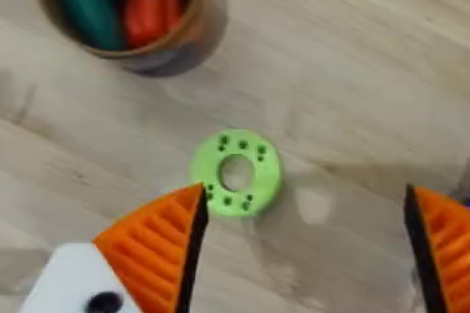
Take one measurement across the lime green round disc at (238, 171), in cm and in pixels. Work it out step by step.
Real span ≈ 8.8 cm
Edge pixels: (216, 134), (261, 210)
Span in pixels = √((261 − 216)² + (210 − 134)²) = 88 px
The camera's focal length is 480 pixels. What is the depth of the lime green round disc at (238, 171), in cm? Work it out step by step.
Distance from the camera = focal length × real span / span in pixels = 480 × 8.8 / 88 = 48.0 cm
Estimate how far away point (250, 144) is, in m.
0.474
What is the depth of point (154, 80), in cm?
49.2
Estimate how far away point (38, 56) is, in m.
0.487
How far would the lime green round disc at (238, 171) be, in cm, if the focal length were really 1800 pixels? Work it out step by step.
Distance from the camera = focal length × real span / span in pixels = 1800 × 8.8 / 88 = 180.0 cm
